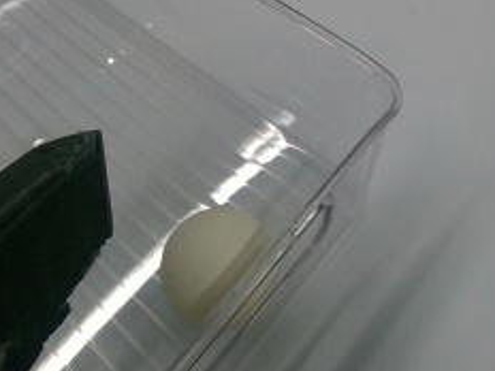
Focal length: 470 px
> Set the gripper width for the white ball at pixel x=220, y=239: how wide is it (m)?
0.040 metres.
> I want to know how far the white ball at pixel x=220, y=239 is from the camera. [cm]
16.2 centimetres.
